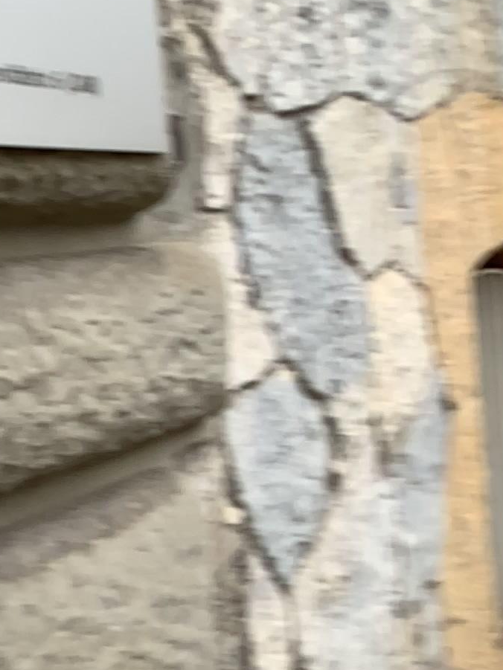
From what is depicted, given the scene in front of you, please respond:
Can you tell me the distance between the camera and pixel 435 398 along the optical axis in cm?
234

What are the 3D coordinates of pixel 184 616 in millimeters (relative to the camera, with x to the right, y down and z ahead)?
(-68, 285, 1186)

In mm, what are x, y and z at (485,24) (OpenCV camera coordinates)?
(533, -709, 2768)

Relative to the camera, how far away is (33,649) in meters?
0.97

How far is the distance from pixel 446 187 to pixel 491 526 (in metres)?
0.76

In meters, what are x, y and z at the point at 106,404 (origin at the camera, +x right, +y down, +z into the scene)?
(-0.14, 0.06, 1.09)

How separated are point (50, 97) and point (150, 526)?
43cm

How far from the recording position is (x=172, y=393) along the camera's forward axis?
120 cm

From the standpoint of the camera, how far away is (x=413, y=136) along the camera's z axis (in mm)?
2267

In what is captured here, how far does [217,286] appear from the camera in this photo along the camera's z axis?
134cm

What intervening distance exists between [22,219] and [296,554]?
768 millimetres

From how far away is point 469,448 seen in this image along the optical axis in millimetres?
2500

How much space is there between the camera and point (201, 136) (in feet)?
4.82

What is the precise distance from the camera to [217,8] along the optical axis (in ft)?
4.97

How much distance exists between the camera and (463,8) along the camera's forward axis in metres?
2.61
